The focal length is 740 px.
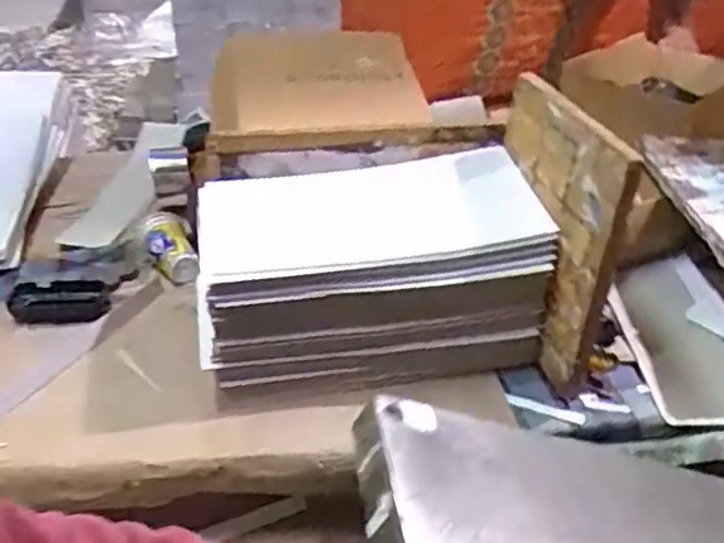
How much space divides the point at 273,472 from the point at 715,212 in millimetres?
611

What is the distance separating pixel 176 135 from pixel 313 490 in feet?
2.442

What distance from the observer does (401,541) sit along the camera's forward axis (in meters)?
0.428

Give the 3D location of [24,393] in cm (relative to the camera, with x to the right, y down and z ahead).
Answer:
(-36.2, 13.1, 80.0)

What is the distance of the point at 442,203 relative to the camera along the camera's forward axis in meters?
0.890

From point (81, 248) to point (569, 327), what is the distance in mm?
652

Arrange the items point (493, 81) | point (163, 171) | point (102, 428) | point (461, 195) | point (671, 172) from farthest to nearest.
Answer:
1. point (493, 81)
2. point (163, 171)
3. point (671, 172)
4. point (461, 195)
5. point (102, 428)

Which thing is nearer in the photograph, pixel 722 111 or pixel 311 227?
pixel 311 227

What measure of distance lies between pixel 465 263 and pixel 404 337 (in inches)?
4.09

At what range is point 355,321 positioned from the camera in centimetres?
78.0

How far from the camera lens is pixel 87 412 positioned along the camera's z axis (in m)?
0.772

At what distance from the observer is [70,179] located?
1229mm

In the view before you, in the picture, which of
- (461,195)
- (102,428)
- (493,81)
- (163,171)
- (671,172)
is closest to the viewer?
(102,428)

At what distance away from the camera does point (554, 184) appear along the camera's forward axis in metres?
0.779

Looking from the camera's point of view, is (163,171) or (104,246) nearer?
(104,246)

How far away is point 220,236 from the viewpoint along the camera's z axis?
87.8cm

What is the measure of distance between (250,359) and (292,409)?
0.071 metres

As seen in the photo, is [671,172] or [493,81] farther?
[493,81]

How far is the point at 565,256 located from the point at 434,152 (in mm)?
216

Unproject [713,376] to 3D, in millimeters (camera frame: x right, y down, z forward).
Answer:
(416, 125, 874)

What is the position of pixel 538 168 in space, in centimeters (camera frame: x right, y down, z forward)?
(19.8, -11.5, 82.8)

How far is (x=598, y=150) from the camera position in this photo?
0.707m

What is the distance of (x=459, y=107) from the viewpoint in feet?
4.519
